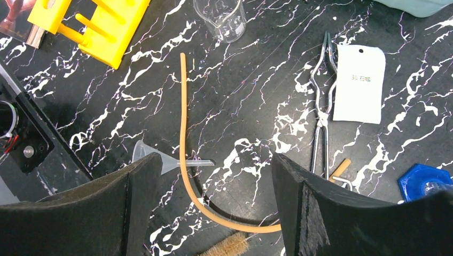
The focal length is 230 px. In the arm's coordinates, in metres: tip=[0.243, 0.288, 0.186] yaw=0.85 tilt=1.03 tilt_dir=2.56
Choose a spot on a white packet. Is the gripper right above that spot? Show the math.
White packet: pixel (360, 82)
Where the gripper would land: (249, 159)
Error right in the image ≈ 0.141 m
Error up in the image ≈ 0.091 m
Image right, in the arm's axes = (cos(yaw), sin(yaw)) = (cos(0.85), sin(0.85)) = (0.660, 0.751)
Image up, in the arm's axes = (-sin(yaw), cos(yaw)) = (-0.751, 0.660)
Move = error right × image right + error up × image up = 0.141 × (0.660, 0.751) + 0.091 × (-0.751, 0.660) = (0.025, 0.166) m
Target = tip + move = (0.243, 0.288) + (0.025, 0.166) = (0.268, 0.454) m
Distance to move = √(0.025² + 0.166²) = 0.168 m
Lined up (within 0.02 m)? 0.168 ≥ 0.02, so no
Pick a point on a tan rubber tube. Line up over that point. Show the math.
Tan rubber tube: pixel (184, 133)
Where the gripper would land: (249, 159)
Error right in the image ≈ -0.088 m
Error up in the image ≈ 0.038 m
Image right, in the arm's axes = (cos(yaw), sin(yaw)) = (cos(0.85), sin(0.85)) = (0.660, 0.751)
Image up, in the arm's axes = (-sin(yaw), cos(yaw)) = (-0.751, 0.660)
Move = error right × image right + error up × image up = -0.088 × (0.660, 0.751) + 0.038 × (-0.751, 0.660) = (-0.087, -0.041) m
Target = tip + move = (0.243, 0.288) + (-0.087, -0.041) = (0.156, 0.247) m
Distance to move = √((-0.087)² + (-0.041)²) = 0.096 m
Lined up to begin with (within 0.02 m)? 0.096 ≥ 0.02, so no
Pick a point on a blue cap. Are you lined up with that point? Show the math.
Blue cap: pixel (422, 182)
Where the gripper would land: (249, 159)
Error right in the image ≈ 0.200 m
Error up in the image ≈ -0.029 m
Image right, in the arm's axes = (cos(yaw), sin(yaw)) = (cos(0.85), sin(0.85)) = (0.660, 0.751)
Image up, in the arm's axes = (-sin(yaw), cos(yaw)) = (-0.751, 0.660)
Move = error right × image right + error up × image up = 0.200 × (0.660, 0.751) + (-0.029) × (-0.751, 0.660) = (0.154, 0.131) m
Target = tip + move = (0.243, 0.288) + (0.154, 0.131) = (0.397, 0.419) m
Distance to move = √(0.154² + 0.131²) = 0.202 m
Lined up (within 0.02 m)? 0.202 ≥ 0.02, so no
